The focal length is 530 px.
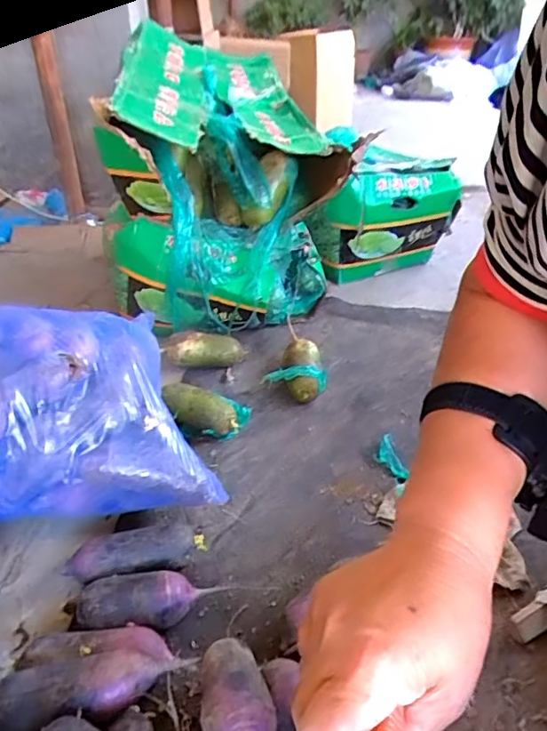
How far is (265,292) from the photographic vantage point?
0.917 m

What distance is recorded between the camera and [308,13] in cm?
203.2

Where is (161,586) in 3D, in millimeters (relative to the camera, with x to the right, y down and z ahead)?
(-125, 245, 588)

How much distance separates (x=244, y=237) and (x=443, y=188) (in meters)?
0.467

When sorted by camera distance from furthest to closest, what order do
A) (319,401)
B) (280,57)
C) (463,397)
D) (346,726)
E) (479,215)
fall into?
(479,215)
(280,57)
(319,401)
(463,397)
(346,726)

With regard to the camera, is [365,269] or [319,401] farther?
[365,269]

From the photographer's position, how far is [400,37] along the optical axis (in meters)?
2.341

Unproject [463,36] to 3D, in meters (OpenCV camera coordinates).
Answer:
(0.860, -1.488, 2.402)

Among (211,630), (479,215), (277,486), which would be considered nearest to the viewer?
(211,630)

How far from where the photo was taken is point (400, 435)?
862 millimetres

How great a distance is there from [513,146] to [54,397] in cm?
53.1

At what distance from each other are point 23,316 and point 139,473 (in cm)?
24.2

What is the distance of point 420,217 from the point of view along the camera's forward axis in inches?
44.49

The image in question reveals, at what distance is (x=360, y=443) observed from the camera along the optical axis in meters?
0.843

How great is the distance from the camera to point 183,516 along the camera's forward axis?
0.721 meters

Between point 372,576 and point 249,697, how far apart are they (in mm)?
250

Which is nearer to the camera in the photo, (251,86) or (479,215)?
(251,86)

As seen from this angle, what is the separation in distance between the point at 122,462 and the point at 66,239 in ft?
2.384

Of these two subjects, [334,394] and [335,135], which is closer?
[334,394]

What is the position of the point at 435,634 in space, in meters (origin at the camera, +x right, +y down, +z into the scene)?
(0.076, 0.125, 0.247)

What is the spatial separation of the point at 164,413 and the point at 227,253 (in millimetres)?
355

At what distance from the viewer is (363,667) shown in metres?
0.238

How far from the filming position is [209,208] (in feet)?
3.299
